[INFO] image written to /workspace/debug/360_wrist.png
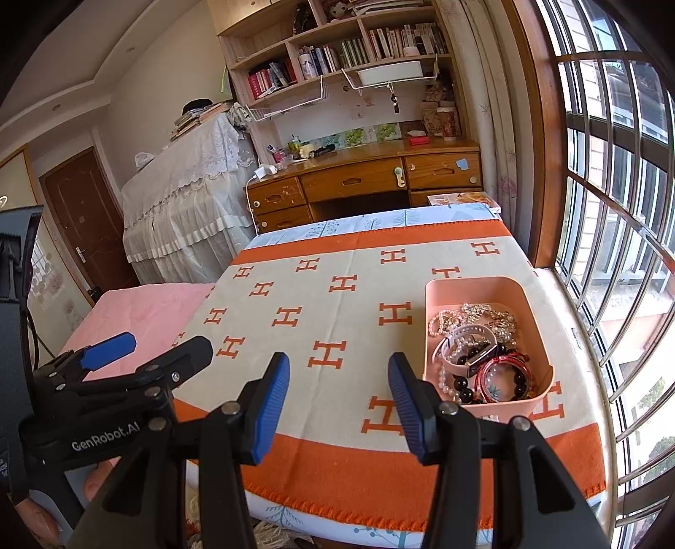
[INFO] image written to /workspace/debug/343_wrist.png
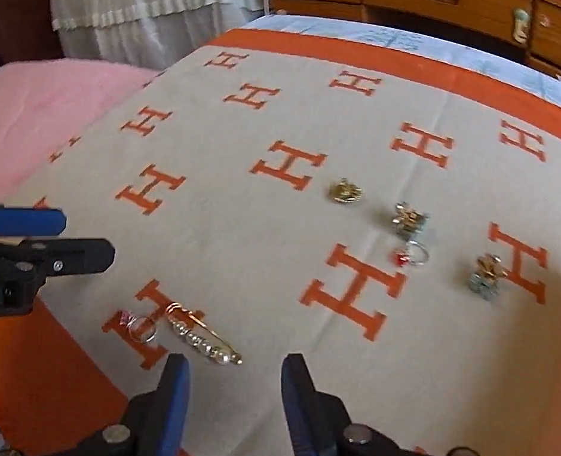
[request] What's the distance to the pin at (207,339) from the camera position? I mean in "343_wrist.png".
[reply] around 0.183 metres
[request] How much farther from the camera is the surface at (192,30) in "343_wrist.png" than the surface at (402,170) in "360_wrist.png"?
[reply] 0.259 metres
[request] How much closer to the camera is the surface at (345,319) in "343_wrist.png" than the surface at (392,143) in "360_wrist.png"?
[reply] 1.036 metres
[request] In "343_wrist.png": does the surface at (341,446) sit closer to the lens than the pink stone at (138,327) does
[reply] yes
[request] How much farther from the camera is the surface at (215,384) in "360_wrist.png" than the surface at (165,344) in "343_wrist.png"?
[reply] 0.154 metres
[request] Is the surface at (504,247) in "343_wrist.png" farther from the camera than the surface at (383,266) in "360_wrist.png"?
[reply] no
